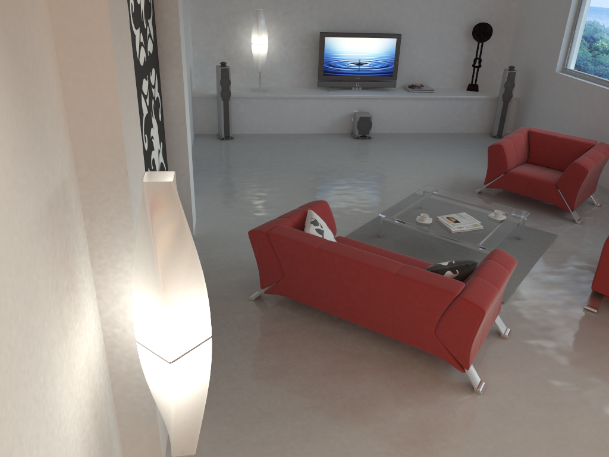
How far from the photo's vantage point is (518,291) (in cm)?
462

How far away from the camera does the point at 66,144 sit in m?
2.00

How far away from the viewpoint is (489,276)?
3.46 metres

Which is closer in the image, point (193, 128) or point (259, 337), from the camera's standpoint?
point (259, 337)

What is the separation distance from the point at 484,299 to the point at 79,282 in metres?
2.29

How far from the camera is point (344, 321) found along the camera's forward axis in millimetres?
4148

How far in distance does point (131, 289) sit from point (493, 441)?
7.44ft

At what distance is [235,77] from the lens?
8.90 metres

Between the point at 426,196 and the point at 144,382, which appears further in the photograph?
the point at 426,196

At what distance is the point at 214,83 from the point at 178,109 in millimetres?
4348

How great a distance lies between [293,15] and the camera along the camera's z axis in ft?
28.2

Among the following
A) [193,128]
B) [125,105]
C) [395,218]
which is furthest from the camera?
[193,128]

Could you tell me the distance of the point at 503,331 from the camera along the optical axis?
4.02 metres

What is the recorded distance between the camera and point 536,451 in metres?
3.07

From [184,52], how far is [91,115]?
120 inches

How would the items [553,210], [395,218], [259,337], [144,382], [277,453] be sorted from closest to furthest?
1. [144,382]
2. [277,453]
3. [259,337]
4. [395,218]
5. [553,210]

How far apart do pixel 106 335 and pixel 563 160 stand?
5.84 m

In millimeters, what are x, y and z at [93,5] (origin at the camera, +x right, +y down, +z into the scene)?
(-738, -779, 1846)

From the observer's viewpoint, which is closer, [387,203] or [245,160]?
[387,203]

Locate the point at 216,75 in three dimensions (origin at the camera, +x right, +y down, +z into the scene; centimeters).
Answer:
(-135, -235, 811)

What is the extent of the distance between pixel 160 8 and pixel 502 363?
3884 millimetres

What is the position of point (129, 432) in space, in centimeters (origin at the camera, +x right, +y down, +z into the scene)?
(-91, 105, 273)

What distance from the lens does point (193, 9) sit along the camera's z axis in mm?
8357
